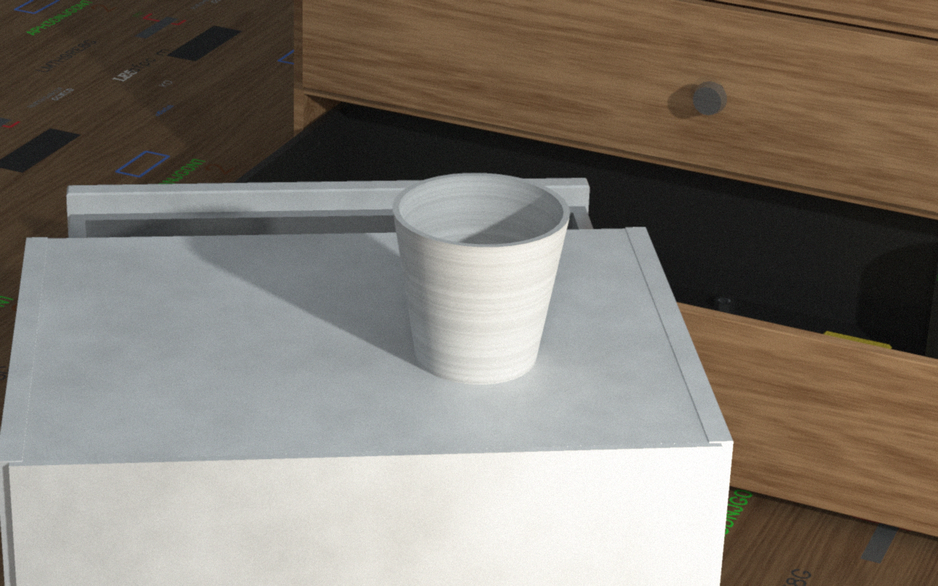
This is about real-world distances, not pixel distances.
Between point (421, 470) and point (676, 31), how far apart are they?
96.0cm

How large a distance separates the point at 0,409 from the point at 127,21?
2.927 ft

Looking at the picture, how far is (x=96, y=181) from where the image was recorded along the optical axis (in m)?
2.30

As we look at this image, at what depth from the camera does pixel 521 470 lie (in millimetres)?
1039

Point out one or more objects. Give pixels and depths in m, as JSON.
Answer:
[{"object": "cup", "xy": [478, 285], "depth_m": 1.056}]

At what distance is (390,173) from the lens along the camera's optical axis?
2.18 m

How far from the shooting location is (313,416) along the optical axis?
1057 millimetres

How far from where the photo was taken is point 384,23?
6.682 feet

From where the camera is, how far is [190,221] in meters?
1.30

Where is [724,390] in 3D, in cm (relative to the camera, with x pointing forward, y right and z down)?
(177.4, 19.1, 7.2)

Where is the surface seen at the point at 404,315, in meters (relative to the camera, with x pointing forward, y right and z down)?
(1.148, -0.031, 0.011)

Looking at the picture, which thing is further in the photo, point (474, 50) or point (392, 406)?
point (474, 50)

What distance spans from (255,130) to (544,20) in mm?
535

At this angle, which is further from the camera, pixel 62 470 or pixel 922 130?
pixel 922 130

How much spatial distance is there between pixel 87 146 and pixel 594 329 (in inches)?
52.00

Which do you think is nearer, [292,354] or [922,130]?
[292,354]

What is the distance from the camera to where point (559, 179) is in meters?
1.33

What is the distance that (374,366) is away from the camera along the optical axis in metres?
1.10
